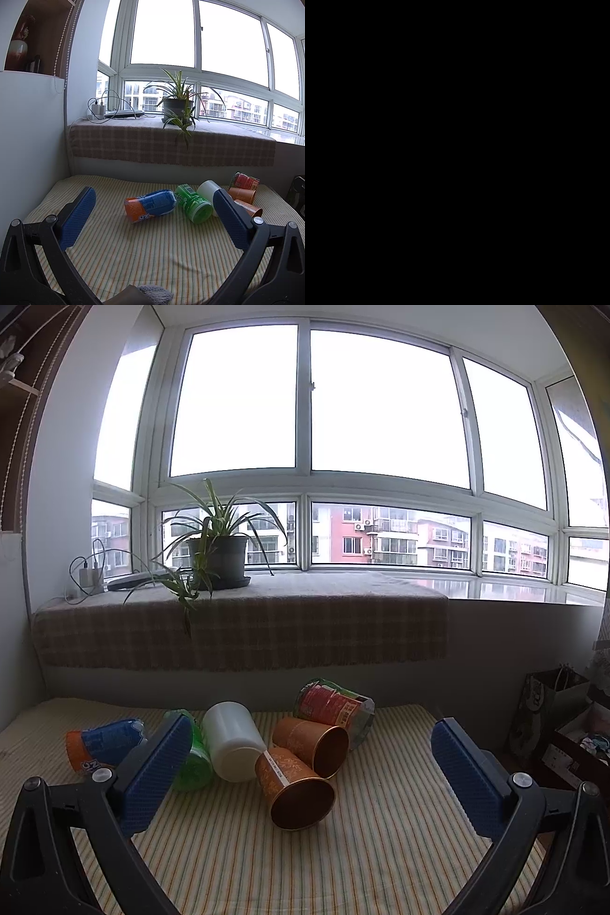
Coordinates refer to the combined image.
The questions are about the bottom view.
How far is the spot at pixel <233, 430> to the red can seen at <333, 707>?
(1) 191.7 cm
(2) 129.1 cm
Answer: (2) 129.1 cm
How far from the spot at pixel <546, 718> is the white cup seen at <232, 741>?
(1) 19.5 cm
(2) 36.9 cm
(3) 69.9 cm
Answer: (3) 69.9 cm
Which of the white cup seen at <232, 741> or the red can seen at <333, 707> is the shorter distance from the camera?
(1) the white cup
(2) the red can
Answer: (1) the white cup
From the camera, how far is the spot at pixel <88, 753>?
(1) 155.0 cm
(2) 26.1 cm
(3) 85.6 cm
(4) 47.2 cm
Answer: (2) 26.1 cm
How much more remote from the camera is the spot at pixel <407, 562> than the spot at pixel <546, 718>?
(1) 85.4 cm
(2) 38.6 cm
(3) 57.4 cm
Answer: (1) 85.4 cm
